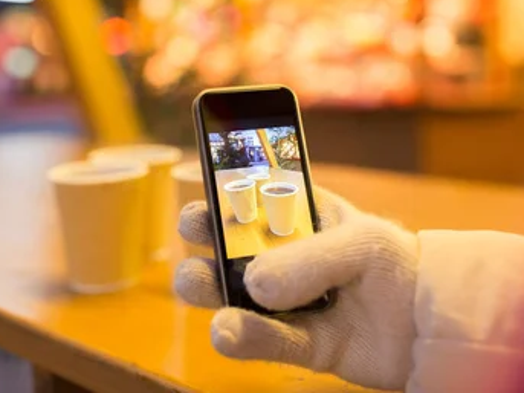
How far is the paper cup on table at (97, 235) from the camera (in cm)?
72.1
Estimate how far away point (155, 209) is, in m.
0.820
